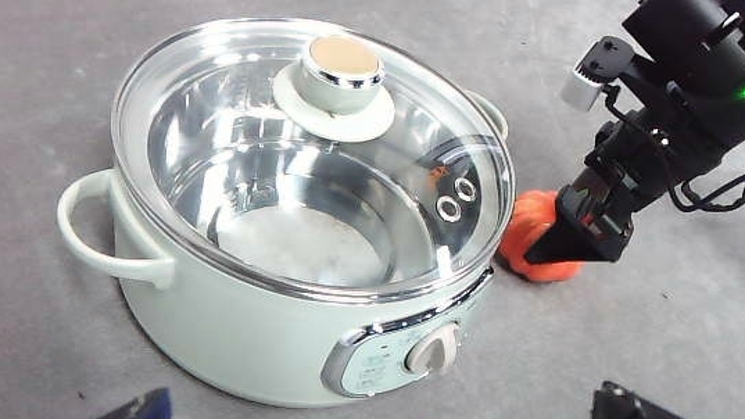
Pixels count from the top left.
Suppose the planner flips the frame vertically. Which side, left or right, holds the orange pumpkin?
right
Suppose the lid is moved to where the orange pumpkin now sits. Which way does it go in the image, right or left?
right
